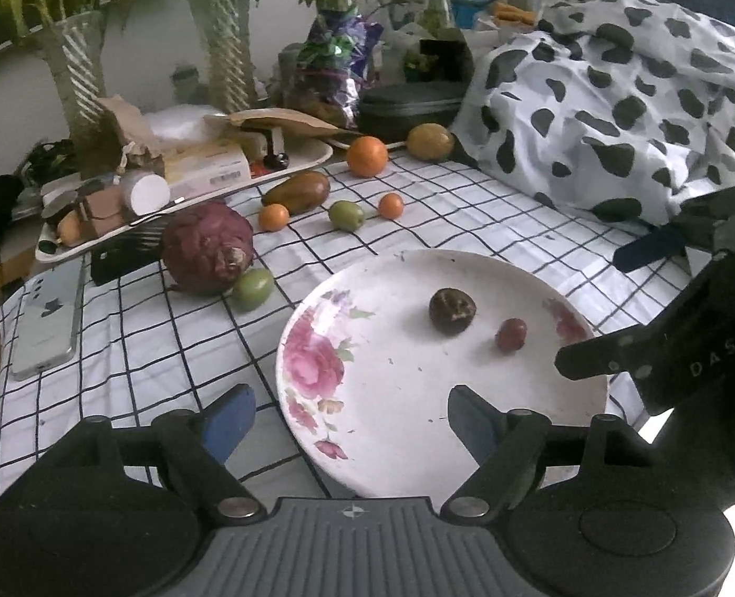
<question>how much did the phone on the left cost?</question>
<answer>i can't tell its price from a photo.</answer>
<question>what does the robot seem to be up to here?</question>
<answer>it seems to be moving fruit and veg between the table and the plate.</answer>
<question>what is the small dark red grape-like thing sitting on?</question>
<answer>plate</answer>
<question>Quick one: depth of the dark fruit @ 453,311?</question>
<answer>around 26.1 cm</answer>
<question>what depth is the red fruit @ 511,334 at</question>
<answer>around 24.7 cm</answer>
